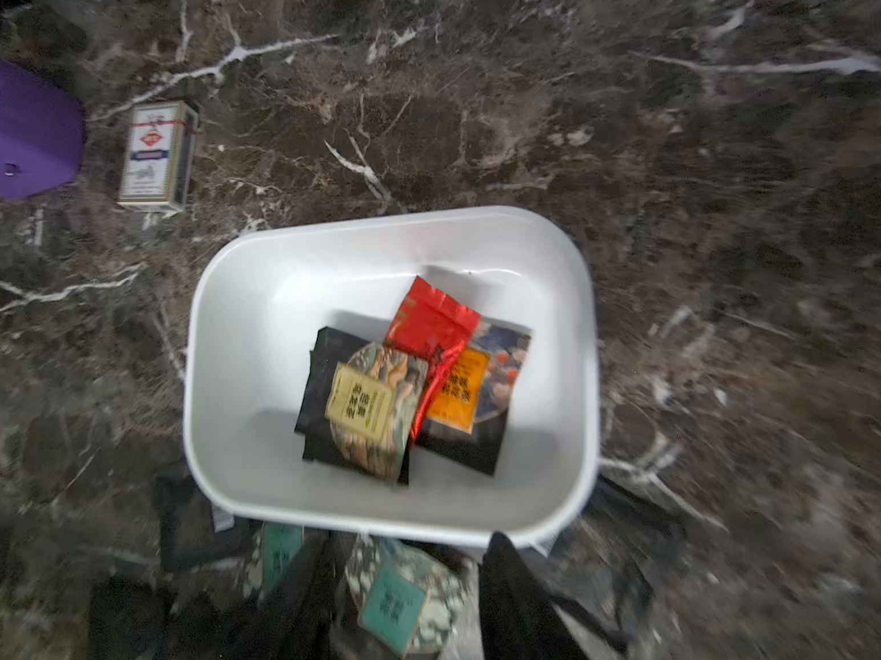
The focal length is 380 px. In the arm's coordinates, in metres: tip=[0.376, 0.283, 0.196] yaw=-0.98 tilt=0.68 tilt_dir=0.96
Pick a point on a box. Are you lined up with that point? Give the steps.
Box: pixel (164, 122)
Where the gripper would land if lowered straight down: (472, 454)
Offset right in the image ≈ -0.260 m
Offset up in the image ≈ 0.254 m
Image right, in the arm's axes = (cos(yaw), sin(yaw)) = (cos(-0.98), sin(-0.98)) = (0.557, -0.830)
Image up, in the arm's axes = (-sin(yaw), cos(yaw)) = (0.830, 0.557)
Move = offset right × image right + offset up × image up = -0.260 × (0.557, -0.830) + 0.254 × (0.830, 0.557) = (0.066, 0.357) m
Target = tip + move = (0.376, 0.283) + (0.066, 0.357) = (0.442, 0.640) m
Distance to move = √(0.066² + 0.357²) = 0.363 m
Lined up (within 0.02 m)? 0.363 ≥ 0.02, so no
